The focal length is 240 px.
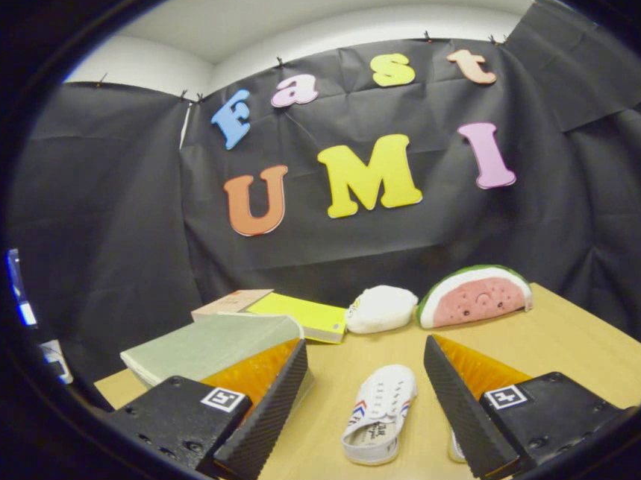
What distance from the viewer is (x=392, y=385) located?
10.69 inches

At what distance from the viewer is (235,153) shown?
38.00 inches

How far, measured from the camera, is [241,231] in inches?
37.61

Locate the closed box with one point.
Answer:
[210, 346]

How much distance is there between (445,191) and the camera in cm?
73.2

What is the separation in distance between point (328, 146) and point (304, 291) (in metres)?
0.63

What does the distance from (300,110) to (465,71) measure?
76.3cm

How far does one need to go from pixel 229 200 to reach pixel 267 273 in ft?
1.27

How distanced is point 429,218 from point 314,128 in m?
0.59

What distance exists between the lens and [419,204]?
0.76 m

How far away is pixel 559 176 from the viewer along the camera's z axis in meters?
0.56

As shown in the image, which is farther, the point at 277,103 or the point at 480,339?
the point at 277,103

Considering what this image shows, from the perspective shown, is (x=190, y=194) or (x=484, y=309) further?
(x=190, y=194)

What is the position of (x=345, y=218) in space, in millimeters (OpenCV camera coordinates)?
(87, -85, 836)

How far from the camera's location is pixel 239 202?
955mm

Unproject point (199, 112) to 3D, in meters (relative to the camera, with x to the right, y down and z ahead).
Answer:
(-0.728, -0.797, 1.032)

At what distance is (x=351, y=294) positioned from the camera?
0.84 metres

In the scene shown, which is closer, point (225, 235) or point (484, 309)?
point (484, 309)
